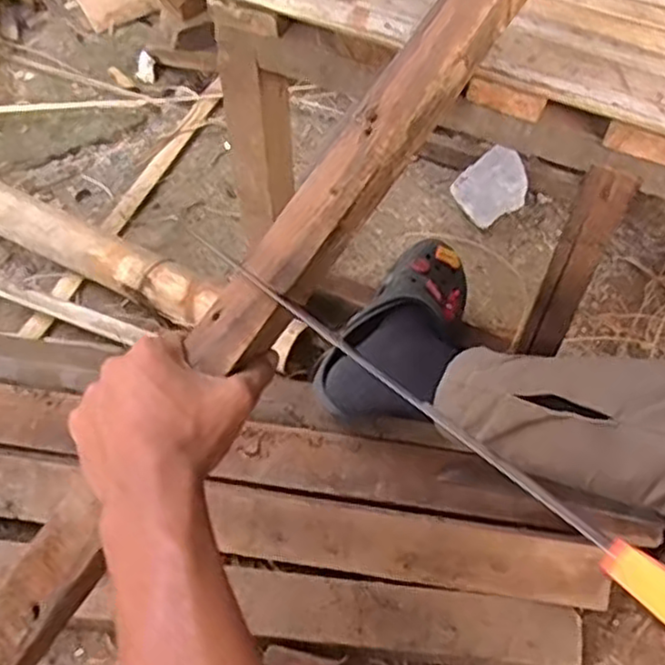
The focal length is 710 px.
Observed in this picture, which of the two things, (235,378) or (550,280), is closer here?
(235,378)

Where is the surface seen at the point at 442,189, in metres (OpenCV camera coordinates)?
(0.163, -0.211, 1.034)

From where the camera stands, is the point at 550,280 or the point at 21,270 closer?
the point at 550,280

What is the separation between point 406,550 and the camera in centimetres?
69.8

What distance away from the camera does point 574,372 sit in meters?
0.60

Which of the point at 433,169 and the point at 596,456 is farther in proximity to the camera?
the point at 433,169

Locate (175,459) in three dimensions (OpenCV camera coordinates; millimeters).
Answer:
(-82, 67, 394)

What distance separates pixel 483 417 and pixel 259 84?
34.5 cm

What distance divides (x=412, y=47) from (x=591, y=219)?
204mm

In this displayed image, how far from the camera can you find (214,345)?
0.45m

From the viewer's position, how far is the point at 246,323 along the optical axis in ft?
1.46

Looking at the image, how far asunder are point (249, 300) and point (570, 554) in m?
0.44

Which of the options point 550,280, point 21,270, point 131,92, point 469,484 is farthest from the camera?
point 131,92

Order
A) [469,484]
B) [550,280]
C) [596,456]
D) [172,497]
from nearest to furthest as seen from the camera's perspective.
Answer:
[172,497], [596,456], [550,280], [469,484]

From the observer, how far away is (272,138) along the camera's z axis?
0.65 meters

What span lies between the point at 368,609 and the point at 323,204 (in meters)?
0.41

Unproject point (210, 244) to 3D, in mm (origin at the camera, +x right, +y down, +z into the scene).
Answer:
(-161, -118, 971)

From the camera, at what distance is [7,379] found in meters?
0.79

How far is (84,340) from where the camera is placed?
0.88 m

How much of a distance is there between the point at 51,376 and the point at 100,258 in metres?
0.16

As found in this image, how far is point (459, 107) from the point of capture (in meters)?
0.52

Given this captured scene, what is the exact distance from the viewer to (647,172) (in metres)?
0.49

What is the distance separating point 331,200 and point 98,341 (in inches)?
20.50
